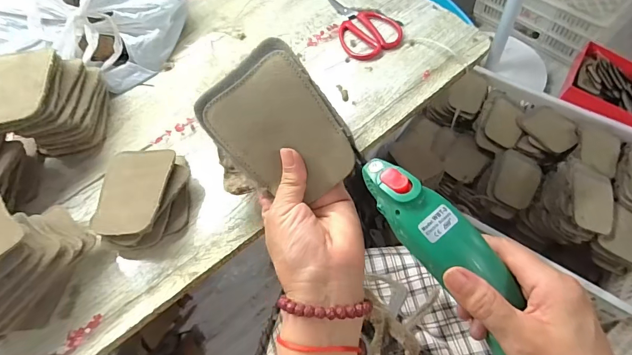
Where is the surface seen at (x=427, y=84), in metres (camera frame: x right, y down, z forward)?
(0.168, -0.140, 0.550)

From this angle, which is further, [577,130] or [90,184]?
[577,130]

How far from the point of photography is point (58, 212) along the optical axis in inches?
19.38

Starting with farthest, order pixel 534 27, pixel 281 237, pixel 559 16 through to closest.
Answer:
pixel 534 27 > pixel 559 16 > pixel 281 237

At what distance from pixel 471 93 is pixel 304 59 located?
1.798 ft

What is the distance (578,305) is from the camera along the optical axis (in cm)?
21.8

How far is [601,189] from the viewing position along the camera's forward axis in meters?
0.769

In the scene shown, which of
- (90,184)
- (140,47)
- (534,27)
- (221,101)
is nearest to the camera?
(221,101)

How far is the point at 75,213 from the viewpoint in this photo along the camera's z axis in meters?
0.521

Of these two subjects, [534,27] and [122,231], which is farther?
[534,27]

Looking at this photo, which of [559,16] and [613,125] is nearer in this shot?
[613,125]

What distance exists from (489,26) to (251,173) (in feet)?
4.500

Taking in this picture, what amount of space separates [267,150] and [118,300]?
0.289 metres

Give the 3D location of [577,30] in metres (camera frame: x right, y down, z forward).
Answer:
(0.818, -0.462, 1.111)

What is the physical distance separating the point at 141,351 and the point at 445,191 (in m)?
0.822

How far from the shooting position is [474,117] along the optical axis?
3.126ft

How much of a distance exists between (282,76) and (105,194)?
0.312 metres

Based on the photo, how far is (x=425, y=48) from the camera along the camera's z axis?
584 mm

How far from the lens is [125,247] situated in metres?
0.460

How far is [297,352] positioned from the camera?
0.857 ft

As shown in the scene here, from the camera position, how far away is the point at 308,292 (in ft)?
0.864

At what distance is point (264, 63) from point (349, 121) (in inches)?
9.83

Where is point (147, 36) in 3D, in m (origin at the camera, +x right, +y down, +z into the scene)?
(-0.271, -0.228, 0.612)
